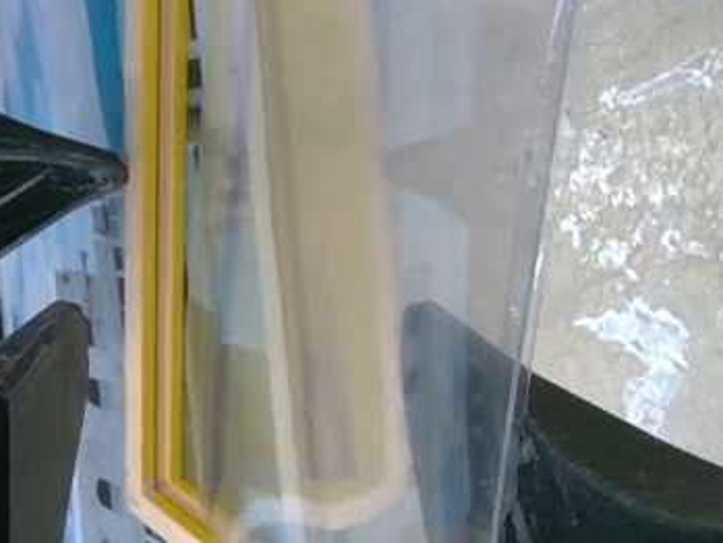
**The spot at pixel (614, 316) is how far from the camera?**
Somewhere near 26.6 cm.

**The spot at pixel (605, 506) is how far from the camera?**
Somewhere near 7.0 cm.

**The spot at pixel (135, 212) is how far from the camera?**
Somewhere near 39.2 cm.

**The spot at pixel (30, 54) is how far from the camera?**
Somewhere near 48.7 cm.

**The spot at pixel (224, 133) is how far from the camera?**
Somewhere near 37.2 cm.

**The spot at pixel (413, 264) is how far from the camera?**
Somewhere near 31.8 cm.

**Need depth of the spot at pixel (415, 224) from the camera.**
31.4 cm from the camera.

